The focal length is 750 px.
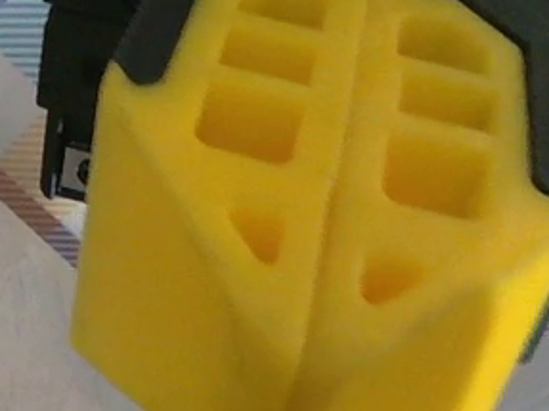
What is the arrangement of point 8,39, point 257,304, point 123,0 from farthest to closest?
point 8,39 > point 123,0 > point 257,304

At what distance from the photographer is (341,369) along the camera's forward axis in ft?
0.192

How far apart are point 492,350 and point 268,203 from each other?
0.99 inches

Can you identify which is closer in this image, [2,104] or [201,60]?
[201,60]

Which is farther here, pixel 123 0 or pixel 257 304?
pixel 123 0

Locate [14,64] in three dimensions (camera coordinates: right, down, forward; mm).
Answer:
(-242, -132, 685)

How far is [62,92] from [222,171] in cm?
7.5

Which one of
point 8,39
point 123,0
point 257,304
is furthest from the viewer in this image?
point 8,39

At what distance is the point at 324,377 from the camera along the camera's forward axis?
5.8 cm

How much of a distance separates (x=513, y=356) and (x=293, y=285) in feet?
0.090

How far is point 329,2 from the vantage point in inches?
3.62

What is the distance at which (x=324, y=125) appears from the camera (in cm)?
7.6

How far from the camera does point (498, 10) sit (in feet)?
0.326

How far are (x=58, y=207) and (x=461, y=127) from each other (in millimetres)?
694

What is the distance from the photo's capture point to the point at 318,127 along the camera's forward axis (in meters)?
0.076

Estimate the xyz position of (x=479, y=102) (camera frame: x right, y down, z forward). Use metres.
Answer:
(0.022, -0.011, 0.086)

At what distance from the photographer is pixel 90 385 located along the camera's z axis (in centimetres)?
57.4

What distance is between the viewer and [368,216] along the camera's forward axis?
0.228 ft

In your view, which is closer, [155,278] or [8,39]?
[155,278]

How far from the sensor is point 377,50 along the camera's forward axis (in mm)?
88

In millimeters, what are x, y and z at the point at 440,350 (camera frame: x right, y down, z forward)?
(14, 13, 66)

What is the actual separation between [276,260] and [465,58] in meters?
0.044
